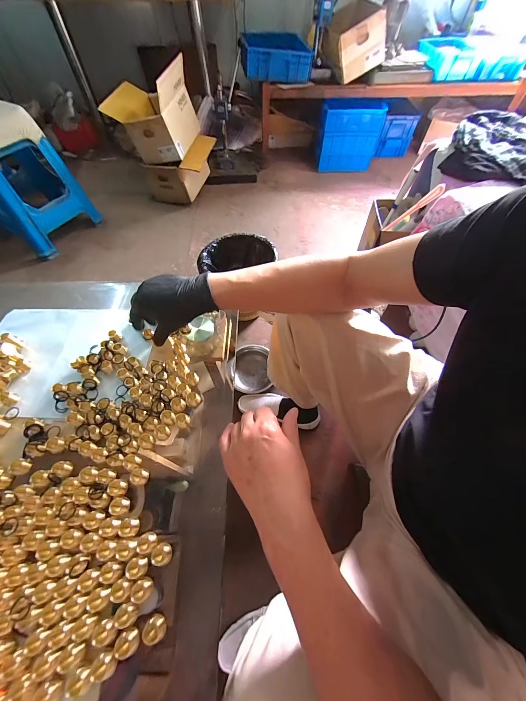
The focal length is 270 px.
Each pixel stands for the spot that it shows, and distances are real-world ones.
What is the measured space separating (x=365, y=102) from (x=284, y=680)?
2.197m

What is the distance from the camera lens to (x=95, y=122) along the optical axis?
182.1 cm

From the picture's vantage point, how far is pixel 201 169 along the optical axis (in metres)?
1.405

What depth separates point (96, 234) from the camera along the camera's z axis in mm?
1388

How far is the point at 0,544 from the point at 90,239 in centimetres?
144.2

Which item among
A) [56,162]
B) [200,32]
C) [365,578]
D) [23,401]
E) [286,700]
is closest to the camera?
[286,700]

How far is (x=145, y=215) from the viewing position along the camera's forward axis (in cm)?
157.2

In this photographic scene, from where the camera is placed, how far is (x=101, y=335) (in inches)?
18.82

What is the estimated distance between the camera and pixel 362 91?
1490 millimetres

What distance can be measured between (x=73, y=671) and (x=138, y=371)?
320 millimetres

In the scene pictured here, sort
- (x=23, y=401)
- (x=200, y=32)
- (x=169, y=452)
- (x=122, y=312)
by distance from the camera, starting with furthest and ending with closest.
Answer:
(x=200, y=32) > (x=169, y=452) > (x=122, y=312) > (x=23, y=401)

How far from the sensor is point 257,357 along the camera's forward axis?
981 millimetres

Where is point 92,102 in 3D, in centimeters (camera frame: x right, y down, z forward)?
(-109.3, -158.7, 170.3)

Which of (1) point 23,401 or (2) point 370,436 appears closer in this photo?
(1) point 23,401

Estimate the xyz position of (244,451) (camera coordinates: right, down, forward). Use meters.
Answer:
(-0.021, 0.112, 0.295)

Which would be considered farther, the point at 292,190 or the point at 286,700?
the point at 292,190

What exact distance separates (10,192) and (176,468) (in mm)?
1367

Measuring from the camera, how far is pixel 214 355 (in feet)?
2.461

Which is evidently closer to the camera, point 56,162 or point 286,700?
point 286,700

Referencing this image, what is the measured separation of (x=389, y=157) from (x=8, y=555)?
2523 mm

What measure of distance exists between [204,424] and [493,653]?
0.737m

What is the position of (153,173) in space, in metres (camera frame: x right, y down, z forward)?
(-0.578, -0.939, 1.412)

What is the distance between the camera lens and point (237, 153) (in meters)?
1.773
